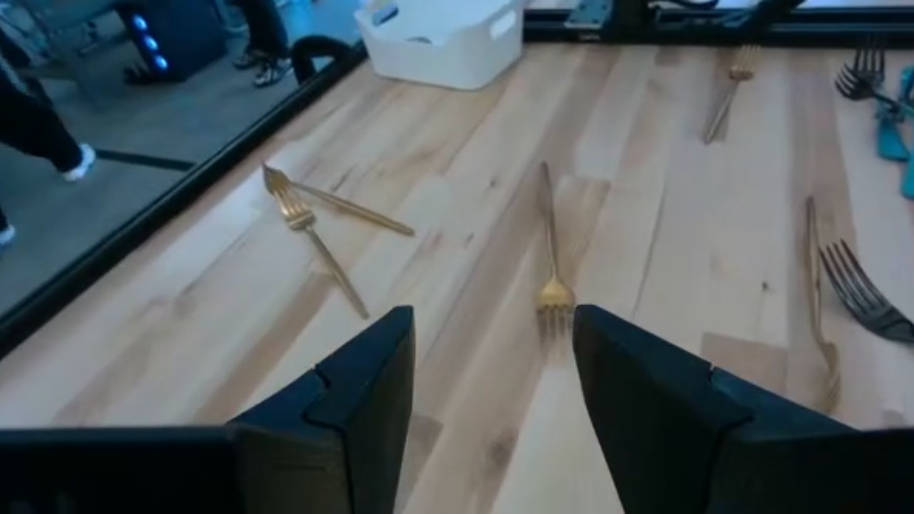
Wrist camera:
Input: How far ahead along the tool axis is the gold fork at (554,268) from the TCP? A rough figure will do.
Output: 0.25 metres.
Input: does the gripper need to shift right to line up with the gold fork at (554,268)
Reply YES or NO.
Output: YES.
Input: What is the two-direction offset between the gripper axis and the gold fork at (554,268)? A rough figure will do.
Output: 0.07 metres to the right / 0.09 metres down.
